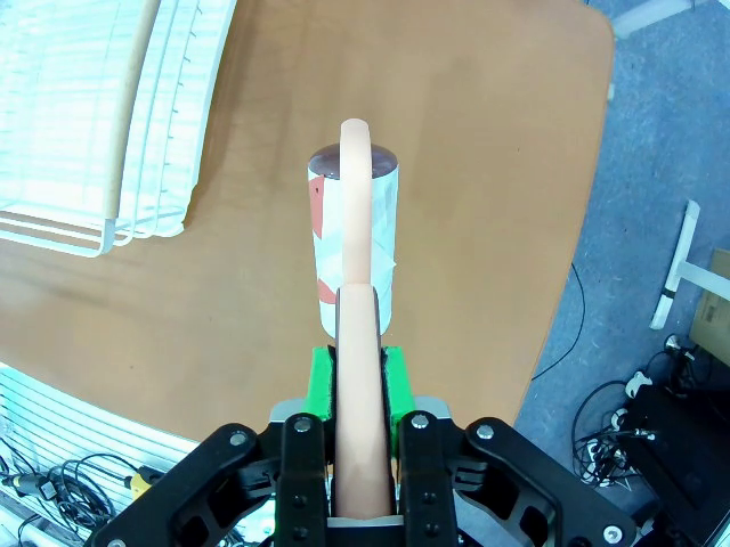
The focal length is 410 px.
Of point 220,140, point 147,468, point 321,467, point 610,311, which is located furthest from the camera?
point 610,311

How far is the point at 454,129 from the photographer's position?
0.377 meters

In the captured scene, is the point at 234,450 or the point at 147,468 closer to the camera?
the point at 234,450

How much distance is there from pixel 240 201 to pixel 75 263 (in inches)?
9.32

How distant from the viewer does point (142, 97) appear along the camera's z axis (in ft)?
1.214

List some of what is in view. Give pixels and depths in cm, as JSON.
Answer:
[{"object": "rack", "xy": [104, 127], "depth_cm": 37.7}, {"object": "lint roller", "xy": [351, 244], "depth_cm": 16.2}, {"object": "table", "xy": [479, 205], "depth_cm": 39.6}]

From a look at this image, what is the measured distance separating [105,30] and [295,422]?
19.46 inches

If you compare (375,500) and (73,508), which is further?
(73,508)

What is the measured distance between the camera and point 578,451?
1.370 metres

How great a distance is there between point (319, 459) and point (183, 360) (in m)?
0.405

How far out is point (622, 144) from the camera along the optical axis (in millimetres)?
1074

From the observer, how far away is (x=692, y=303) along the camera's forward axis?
1213mm

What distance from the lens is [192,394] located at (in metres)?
0.458

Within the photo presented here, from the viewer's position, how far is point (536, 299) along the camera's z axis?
0.419 m

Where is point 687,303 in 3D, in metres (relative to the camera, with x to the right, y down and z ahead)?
(1.200, 0.084, 1.211)

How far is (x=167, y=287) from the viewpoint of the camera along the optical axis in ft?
1.391

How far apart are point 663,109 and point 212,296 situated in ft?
4.695

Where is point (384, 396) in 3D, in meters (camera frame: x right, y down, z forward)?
(0.006, 0.038, 0.131)
